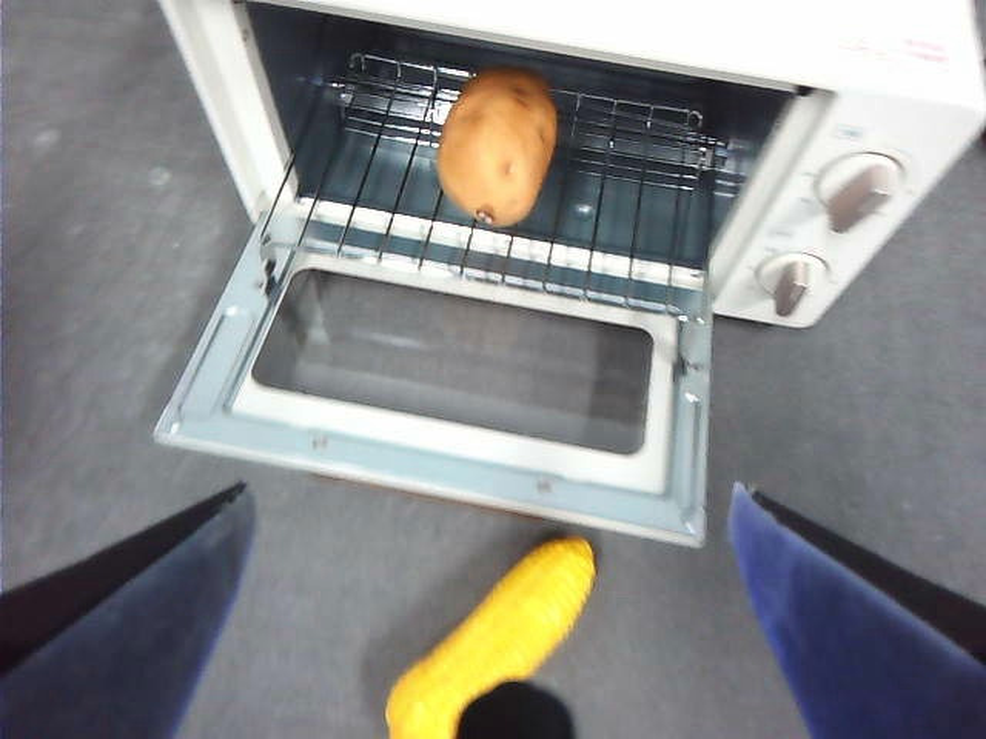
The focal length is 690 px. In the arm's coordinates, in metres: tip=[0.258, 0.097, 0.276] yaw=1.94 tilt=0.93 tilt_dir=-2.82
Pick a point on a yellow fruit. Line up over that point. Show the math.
Yellow fruit: at (501, 638)
Going straight down, the gripper lands at: (463, 673)
Error right in the picture: about 0.017 m
Error up in the picture: about 0.016 m
Picture right, in the arm's axes = (cos(yaw), sin(yaw)) = (cos(1.94), sin(1.94)) = (-0.361, 0.933)
Picture up, in the arm's axes = (-sin(yaw), cos(yaw)) = (-0.933, -0.361)
Move = error right * picture right + error up * picture up = 0.017 * (-0.361, 0.933) + 0.016 * (-0.933, -0.361) = (-0.021, 0.010) m
Target = tip + move = (0.258, 0.097) + (-0.021, 0.010) = (0.237, 0.107) m
Length of the move = sqrt((-0.021)^2 + 0.010^2) = 0.023 m
Lined up before the move (within 0.02 m)? 0.023 >= 0.02, so no
